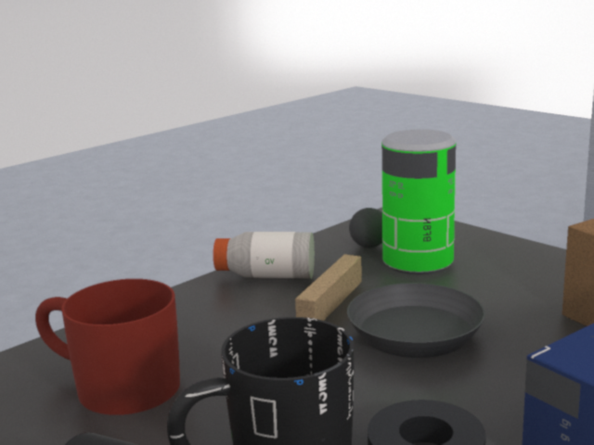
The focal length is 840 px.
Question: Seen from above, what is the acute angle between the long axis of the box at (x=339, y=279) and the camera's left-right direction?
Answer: 64°

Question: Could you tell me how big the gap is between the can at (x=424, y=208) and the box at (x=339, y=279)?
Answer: 0.037 m

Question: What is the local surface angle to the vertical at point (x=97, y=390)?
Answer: 3°

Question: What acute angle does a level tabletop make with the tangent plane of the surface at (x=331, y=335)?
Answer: 89°

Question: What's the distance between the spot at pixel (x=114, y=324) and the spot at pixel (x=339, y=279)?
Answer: 0.192 m

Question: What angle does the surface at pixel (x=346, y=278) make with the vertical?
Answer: 1°

